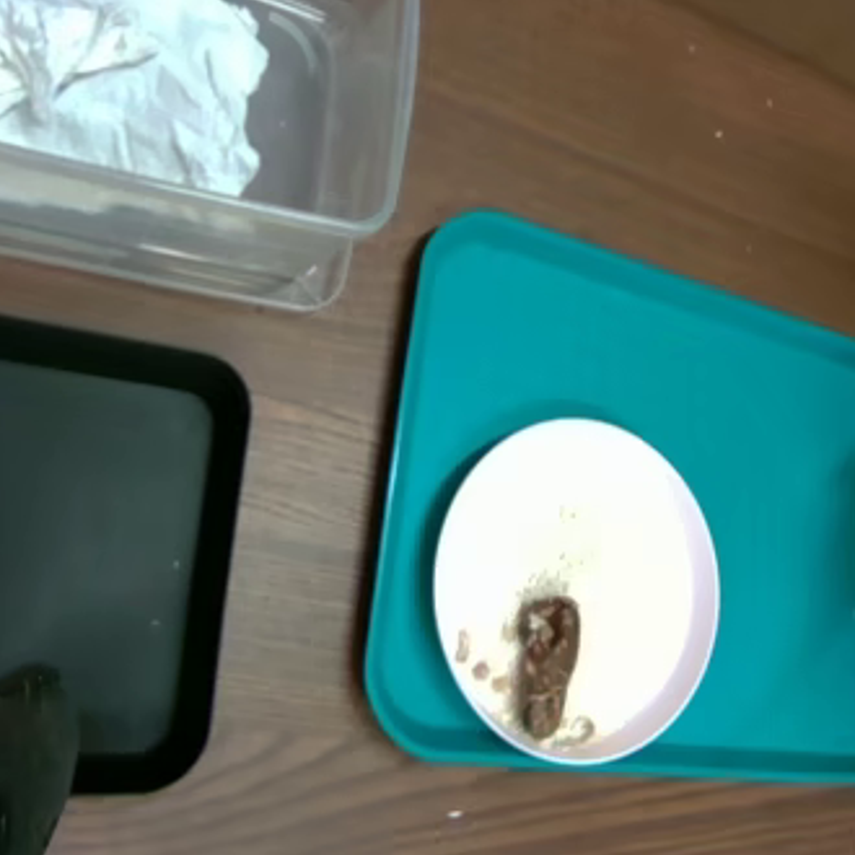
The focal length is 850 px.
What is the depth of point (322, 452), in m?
0.433
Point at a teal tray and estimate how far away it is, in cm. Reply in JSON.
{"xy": [560, 330], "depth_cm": 51.3}
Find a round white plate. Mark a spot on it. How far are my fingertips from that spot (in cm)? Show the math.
Where the fingertips would meet: at (471, 709), depth ≈ 9.5 cm
Round white plate: at (576, 522), depth ≈ 48.2 cm
Ahead = object depth - fingertip depth = 48.2 - 9.5 = 38.7 cm
Right of the fingertips ≈ 5.6 cm
Down from the fingertips ≈ 2.9 cm
Total distance = √(ahead² + right² + down²) = √(38.7² + 5.6² + 2.9²) = 39.2 cm
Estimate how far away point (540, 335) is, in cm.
50.5
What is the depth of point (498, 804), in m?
0.440
